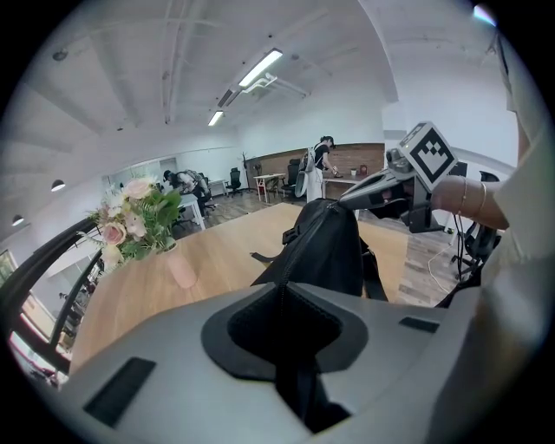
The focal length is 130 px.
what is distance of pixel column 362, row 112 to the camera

Roughly 183.4 centimeters.

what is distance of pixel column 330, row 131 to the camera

Roughly 248.0 centimeters.

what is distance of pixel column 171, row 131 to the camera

Roughly 341.3 centimeters.

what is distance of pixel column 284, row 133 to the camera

Roughly 333.6 centimeters.

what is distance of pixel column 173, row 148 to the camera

Roughly 369.9 centimeters.

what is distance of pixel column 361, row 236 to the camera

Roughly 45.2 centimeters.

